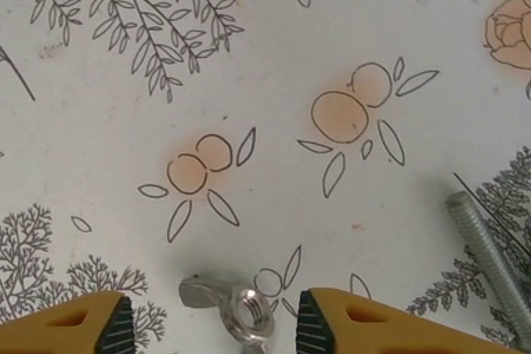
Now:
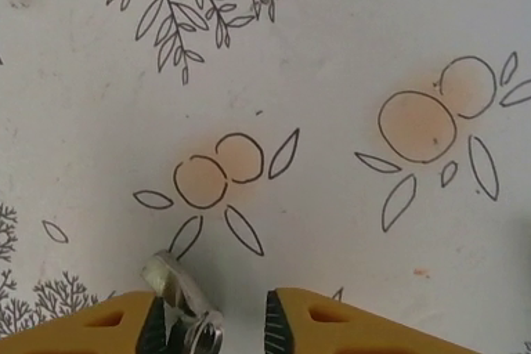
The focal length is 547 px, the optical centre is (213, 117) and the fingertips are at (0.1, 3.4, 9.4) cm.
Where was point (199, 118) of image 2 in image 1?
[182, 126]
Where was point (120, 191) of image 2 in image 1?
[128, 187]
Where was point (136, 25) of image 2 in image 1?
[131, 63]
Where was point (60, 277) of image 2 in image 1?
[86, 259]
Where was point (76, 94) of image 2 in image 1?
[91, 117]
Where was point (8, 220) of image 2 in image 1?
[45, 218]
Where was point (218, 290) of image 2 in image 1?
[209, 257]
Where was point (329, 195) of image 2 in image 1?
[283, 174]
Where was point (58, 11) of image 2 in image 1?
[74, 58]
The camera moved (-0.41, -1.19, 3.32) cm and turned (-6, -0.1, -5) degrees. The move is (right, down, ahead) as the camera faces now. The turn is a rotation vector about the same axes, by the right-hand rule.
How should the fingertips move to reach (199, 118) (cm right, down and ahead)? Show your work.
Same point in image 1: (182, 126)
Lens distortion: small
Corrected for the turn = (182, 126) rotated by (6, 0.1, 5) degrees = (185, 66)
Parallax in y = 66 - 118 = -52 px
Pixels from centre = 66 - 117 = -51 px
Depth = (focal length * move down - pixels from centre * move ahead) / parallax = (547 * (-1.19) - (-51) * 3.32) / (-52) = (-650.93 - (-169.32)) / (-52) = -481.61 / (-52) = 9.3 cm
Right of the camera = (x - centre x) * depth / focal length = (199 - 213) * 9.3 / 547 = -0.2 cm
Down from the camera = (y - centre y) * depth / focal length = (118 - 117) * 9.3 / 547 = 0.0 cm
From the fingertips = (right, down, depth) - fingertips = (-0.2, 0.0, 9.3) - (0.1, 3.4, 9.4) = (-0.3, -3.4, -0.1) cm
Would the fingertips close on that exact spot? no
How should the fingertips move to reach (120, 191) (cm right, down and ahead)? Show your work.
Same point in image 1: (128, 187)
Lens distortion: small
Corrected for the turn = (128, 187) rotated by (6, 0.1, 5) degrees = (126, 122)
Parallax in y = 122 - 191 = -69 px
Pixels from centre = 122 - 117 = 5 px
Depth = (focal length * move down - pixels from centre * move ahead) / parallax = (547 * (-1.19) - 5 * 3.32) / (-69) = (-650.93 - 16.6) / (-69) = -667.53 / (-69) = 9.7 cm
Right of the camera = (x - centre x) * depth / focal length = (120 - 213) * 9.7 / 547 = -1.6 cm
Down from the camera = (y - centre y) * depth / focal length = (191 - 117) * 9.7 / 547 = 1.3 cm
From the fingertips = (right, down, depth) - fingertips = (-1.6, 1.3, 9.7) - (0.1, 3.4, 9.4) = (-1.7, -2.1, 0.3) cm
Would the fingertips close on that exact spot? maybe
